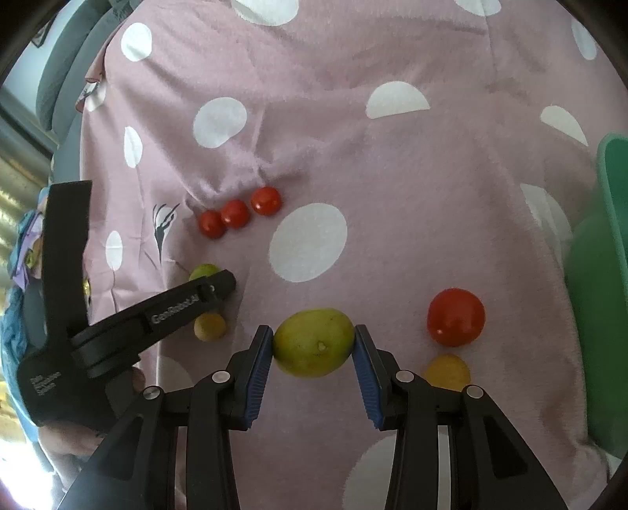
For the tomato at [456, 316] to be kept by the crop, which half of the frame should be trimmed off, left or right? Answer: left
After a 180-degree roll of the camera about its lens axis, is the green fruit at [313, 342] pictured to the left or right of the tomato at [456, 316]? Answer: right
